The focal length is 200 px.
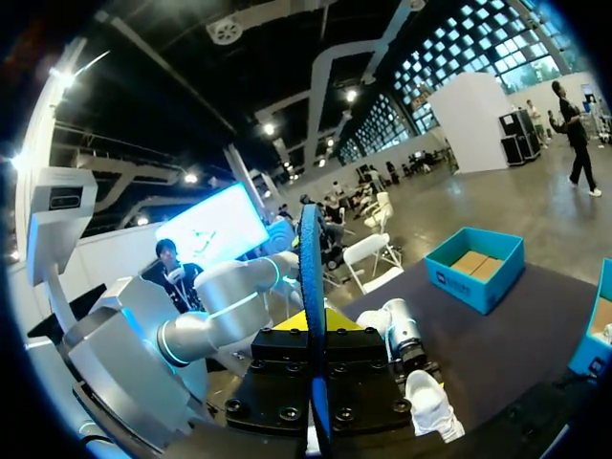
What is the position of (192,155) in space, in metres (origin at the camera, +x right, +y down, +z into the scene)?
(-3.894, -2.449, 4.939)

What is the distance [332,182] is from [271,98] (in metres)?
3.50

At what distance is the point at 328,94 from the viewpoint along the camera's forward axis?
526.7 centimetres

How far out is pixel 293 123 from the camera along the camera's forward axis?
6.08 metres

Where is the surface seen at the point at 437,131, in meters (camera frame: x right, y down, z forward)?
(4.067, -3.580, 5.410)

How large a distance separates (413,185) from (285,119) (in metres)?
4.86

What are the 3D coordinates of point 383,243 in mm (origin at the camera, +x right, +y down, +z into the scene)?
(617, 78, 1865)

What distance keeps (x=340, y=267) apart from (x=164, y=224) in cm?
298.2

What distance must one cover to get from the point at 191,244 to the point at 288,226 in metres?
1.89

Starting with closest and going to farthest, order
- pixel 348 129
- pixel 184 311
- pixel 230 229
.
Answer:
1. pixel 184 311
2. pixel 230 229
3. pixel 348 129

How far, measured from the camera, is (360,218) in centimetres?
585.6

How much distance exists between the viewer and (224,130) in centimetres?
485.4

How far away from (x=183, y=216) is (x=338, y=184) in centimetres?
583.0

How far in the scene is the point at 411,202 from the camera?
17.044ft

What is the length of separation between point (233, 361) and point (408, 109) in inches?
325.75

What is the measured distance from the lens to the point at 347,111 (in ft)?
21.04

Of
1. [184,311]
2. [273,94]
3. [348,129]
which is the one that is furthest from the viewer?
[348,129]

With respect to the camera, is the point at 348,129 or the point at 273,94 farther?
the point at 348,129

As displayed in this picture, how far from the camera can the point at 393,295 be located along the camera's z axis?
2.974 ft

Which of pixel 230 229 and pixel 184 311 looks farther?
pixel 230 229

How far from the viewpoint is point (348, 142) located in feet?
22.70

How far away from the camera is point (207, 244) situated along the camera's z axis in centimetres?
169.5
